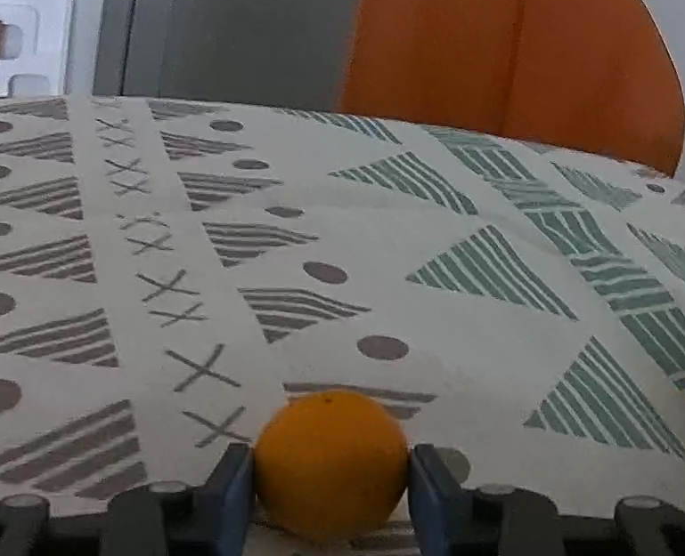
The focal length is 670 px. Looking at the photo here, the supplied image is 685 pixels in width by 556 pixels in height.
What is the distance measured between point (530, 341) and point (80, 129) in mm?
239

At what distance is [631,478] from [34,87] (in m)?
1.526

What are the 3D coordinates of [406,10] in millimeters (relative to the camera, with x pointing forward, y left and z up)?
(596, -61, 256)

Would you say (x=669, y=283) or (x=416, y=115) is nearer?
(x=669, y=283)

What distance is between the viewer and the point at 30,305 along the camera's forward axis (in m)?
0.202

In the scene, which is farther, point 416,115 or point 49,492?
point 416,115

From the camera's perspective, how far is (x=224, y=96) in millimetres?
1594

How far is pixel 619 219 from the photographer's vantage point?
1.284 ft

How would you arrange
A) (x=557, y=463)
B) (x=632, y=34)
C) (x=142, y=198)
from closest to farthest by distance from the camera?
1. (x=557, y=463)
2. (x=142, y=198)
3. (x=632, y=34)

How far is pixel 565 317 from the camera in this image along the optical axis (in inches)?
10.95

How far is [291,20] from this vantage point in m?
1.534

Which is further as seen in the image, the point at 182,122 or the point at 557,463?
the point at 182,122

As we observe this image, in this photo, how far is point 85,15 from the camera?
1356 mm

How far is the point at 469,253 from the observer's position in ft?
0.986

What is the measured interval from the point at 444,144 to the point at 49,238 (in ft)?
0.858

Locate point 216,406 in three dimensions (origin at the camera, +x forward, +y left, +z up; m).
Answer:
(0.186, 0.036, -0.037)

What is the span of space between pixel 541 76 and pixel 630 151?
146mm

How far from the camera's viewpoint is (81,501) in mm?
150

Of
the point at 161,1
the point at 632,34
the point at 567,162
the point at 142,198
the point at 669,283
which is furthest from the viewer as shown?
the point at 161,1

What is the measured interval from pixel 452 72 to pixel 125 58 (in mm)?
1052

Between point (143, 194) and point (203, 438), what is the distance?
136mm

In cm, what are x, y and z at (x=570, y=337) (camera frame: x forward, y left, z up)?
(26.6, -9.6, -2.5)

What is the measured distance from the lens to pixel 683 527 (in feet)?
0.274
